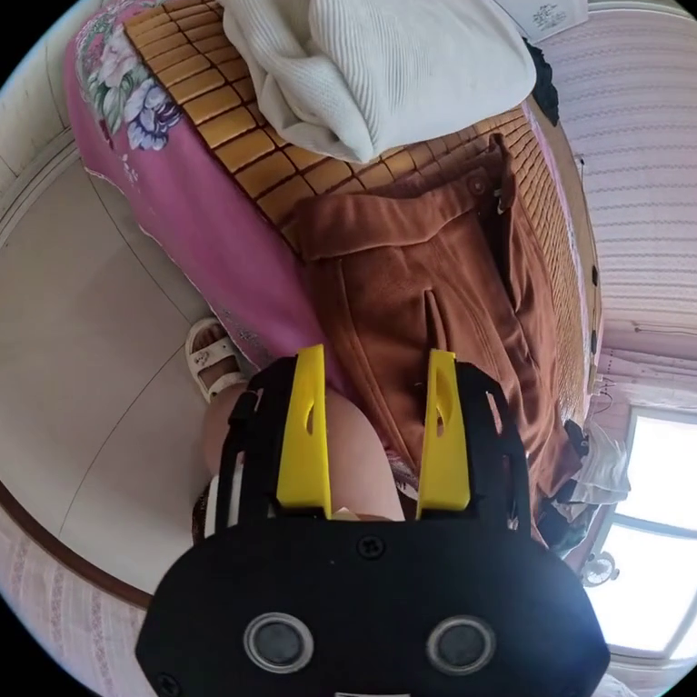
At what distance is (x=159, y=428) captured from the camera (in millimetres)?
521

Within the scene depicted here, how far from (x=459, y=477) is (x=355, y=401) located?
0.519 ft

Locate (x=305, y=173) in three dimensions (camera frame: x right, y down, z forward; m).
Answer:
(-0.034, -0.123, 0.155)

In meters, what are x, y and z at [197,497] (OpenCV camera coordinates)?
(-0.424, 0.399, 0.567)

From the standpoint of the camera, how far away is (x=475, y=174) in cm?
21.2

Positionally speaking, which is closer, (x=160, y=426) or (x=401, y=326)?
(x=401, y=326)

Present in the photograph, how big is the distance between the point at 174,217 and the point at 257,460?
181mm

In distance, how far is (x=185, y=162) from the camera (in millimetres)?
121

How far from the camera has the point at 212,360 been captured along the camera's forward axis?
0.528 m

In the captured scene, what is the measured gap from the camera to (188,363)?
0.538 m

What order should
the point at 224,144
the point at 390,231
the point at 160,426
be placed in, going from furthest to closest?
the point at 160,426 > the point at 390,231 > the point at 224,144

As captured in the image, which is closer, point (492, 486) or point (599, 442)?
point (492, 486)

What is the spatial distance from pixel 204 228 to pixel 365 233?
116 mm

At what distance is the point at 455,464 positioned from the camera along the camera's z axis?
2.61 inches

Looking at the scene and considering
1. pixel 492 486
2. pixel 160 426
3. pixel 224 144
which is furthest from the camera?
pixel 160 426

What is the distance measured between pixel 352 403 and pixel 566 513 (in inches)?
43.38

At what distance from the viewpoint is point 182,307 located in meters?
0.533

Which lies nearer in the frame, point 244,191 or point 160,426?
point 244,191

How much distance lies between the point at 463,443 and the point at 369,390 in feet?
0.446

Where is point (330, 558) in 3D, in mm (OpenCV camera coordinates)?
(-5, 45, 45)

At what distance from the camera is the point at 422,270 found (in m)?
0.196

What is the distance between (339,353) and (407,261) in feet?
0.297

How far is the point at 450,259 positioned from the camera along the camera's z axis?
21.3 centimetres
